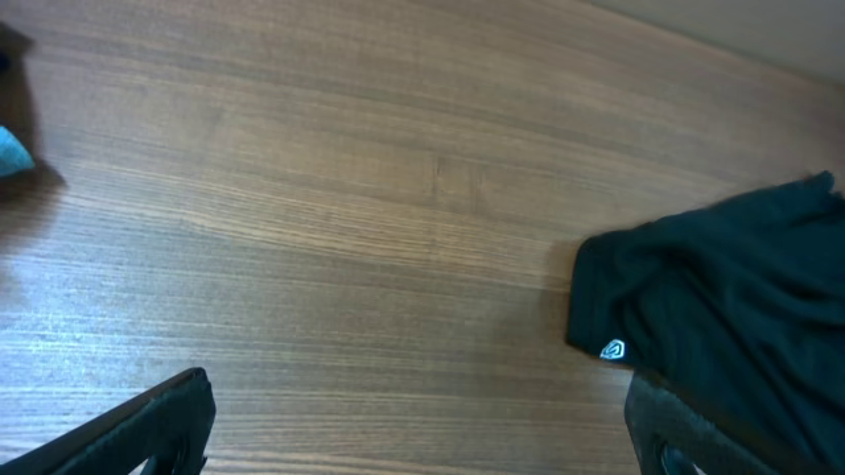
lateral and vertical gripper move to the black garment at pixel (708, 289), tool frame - Right by 23.3 cm / down by 11.9 cm
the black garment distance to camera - 34.8 cm
